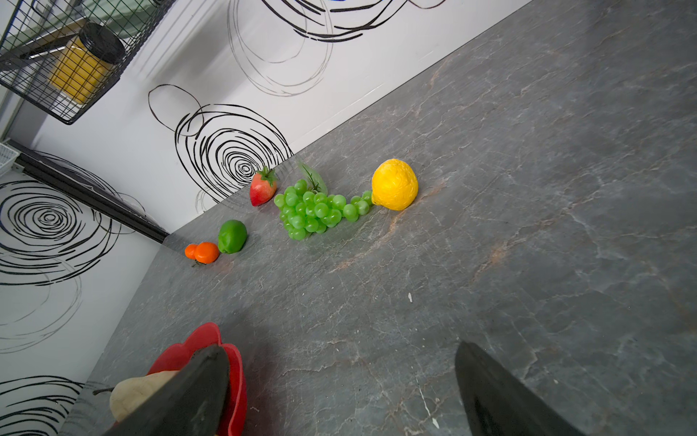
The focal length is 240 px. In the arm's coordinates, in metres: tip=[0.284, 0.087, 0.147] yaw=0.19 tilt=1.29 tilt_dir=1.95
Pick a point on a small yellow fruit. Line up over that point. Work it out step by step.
Small yellow fruit: pixel (394, 184)
Going straight down, the gripper lands at: (443, 407)
Error right in the picture ≈ 0.014 m, ignoring height (the point only appears left of the landing spot because of the viewpoint)
Error up in the picture ≈ 0.184 m
Picture right, in the arm's axes = (cos(yaw), sin(yaw)) = (cos(0.19), sin(0.19)) = (0.982, 0.189)
Picture up, in the arm's axes = (-sin(yaw), cos(yaw)) = (-0.189, 0.982)
Move = error right × picture right + error up × picture up = 0.014 × (0.982, 0.189) + 0.184 × (-0.189, 0.982) = (-0.021, 0.183) m
New position = tip + move = (0.284, 0.087) + (-0.021, 0.183) = (0.263, 0.270) m
Distance to move = √((-0.021)² + 0.183²) = 0.184 m
Lined up to begin with (within 0.02 m)? 0.184 ≥ 0.02, so no
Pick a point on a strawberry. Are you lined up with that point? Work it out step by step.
Strawberry: pixel (262, 189)
Going straight down, the gripper lands at: (443, 407)
Error right in the picture ≈ -0.244 m
Error up in the picture ≈ 0.350 m
Picture right, in the arm's axes = (cos(yaw), sin(yaw)) = (cos(0.19), sin(0.19)) = (0.982, 0.189)
Picture up, in the arm's axes = (-sin(yaw), cos(yaw)) = (-0.189, 0.982)
Move = error right × picture right + error up × picture up = -0.244 × (0.982, 0.189) + 0.350 × (-0.189, 0.982) = (-0.306, 0.298) m
New position = tip + move = (0.284, 0.087) + (-0.306, 0.298) = (-0.022, 0.385) m
Distance to move = √((-0.306)² + 0.298²) = 0.427 m
Lined up (within 0.02 m)? 0.427 ≥ 0.02, so no
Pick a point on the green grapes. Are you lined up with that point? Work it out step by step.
Green grapes: pixel (317, 211)
Going straight down, the gripper lands at: (443, 407)
Error right in the picture ≈ -0.088 m
Error up in the picture ≈ 0.194 m
Picture right, in the arm's axes = (cos(yaw), sin(yaw)) = (cos(0.19), sin(0.19)) = (0.982, 0.189)
Picture up, in the arm's axes = (-sin(yaw), cos(yaw)) = (-0.189, 0.982)
Move = error right × picture right + error up × picture up = -0.088 × (0.982, 0.189) + 0.194 × (-0.189, 0.982) = (-0.123, 0.174) m
New position = tip + move = (0.284, 0.087) + (-0.123, 0.174) = (0.161, 0.261) m
Distance to move = √((-0.123)² + 0.174²) = 0.213 m
Lined up (within 0.02 m)? 0.213 ≥ 0.02, so no
